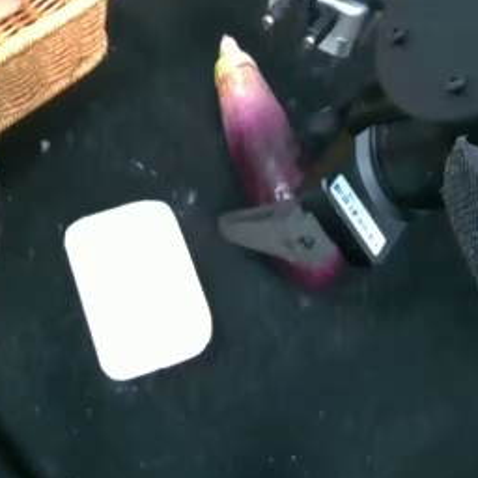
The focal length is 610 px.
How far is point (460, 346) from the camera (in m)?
0.340
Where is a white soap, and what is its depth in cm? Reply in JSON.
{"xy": [140, 294], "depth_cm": 30.4}
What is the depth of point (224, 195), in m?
0.358
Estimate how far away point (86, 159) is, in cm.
35.4
